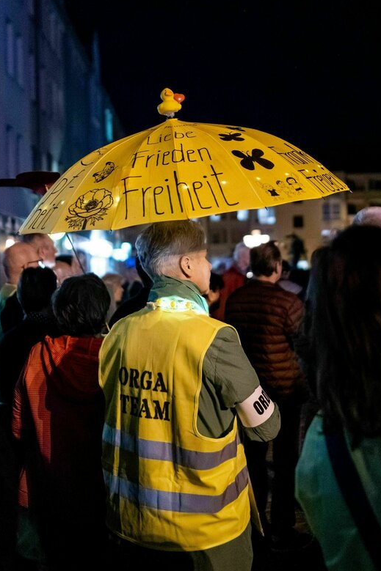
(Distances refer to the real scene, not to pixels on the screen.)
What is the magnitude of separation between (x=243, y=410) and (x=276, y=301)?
260 centimetres

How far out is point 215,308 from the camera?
7.66 metres

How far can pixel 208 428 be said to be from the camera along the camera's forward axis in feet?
9.06

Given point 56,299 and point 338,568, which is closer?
point 338,568

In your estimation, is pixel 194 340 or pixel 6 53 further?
pixel 6 53

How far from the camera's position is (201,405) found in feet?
9.00

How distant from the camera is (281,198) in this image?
3439 mm

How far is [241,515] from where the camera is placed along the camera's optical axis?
2.85 m

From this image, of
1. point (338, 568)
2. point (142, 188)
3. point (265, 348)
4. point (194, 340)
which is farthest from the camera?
point (265, 348)

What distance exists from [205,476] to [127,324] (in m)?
0.71

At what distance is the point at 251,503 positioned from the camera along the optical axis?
3104 mm

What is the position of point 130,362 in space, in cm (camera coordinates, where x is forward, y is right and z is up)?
(288, -25, -31)

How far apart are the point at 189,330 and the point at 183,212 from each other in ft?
2.17

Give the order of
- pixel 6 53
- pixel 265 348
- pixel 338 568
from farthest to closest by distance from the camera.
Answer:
pixel 6 53, pixel 265 348, pixel 338 568

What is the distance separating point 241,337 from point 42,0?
85.9 ft

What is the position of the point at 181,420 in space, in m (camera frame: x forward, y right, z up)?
(2.73, -0.03, -0.52)

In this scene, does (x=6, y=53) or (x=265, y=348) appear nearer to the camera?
(x=265, y=348)

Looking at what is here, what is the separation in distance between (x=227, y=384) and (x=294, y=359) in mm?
2704

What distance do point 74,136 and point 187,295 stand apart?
117 ft

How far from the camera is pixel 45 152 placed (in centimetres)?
2775

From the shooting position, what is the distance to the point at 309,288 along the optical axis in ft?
6.69

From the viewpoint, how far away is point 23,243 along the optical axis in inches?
248

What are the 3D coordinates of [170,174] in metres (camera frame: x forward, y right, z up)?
(3.38, -0.10, 0.54)
